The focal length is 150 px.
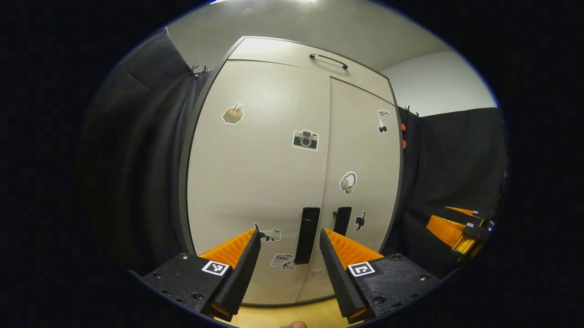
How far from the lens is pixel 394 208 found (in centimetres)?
29.5

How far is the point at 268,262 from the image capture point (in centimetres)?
21.5

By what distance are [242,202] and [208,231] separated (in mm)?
94

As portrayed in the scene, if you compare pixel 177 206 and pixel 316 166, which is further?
pixel 177 206

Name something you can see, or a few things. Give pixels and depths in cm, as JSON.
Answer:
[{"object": "shoe cabinet", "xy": [273, 173], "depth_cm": 22.7}, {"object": "dark bar handle", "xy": [345, 66], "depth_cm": 28.9}]

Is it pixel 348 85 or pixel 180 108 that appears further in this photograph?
pixel 180 108

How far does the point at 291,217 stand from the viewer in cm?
22.9

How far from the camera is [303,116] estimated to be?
0.24 metres

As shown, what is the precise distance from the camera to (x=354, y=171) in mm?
263

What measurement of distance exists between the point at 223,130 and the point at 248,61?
19.6 cm

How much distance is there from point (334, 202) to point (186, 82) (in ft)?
3.33

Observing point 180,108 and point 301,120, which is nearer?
point 301,120

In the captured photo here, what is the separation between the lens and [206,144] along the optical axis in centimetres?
20.8

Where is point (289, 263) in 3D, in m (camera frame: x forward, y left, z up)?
(0.223, 0.004, -0.215)

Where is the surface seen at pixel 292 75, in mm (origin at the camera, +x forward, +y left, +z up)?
(249, -2, 211)

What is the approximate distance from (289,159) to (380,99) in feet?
1.07

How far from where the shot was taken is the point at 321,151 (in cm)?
24.7

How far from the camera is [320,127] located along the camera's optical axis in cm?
25.0
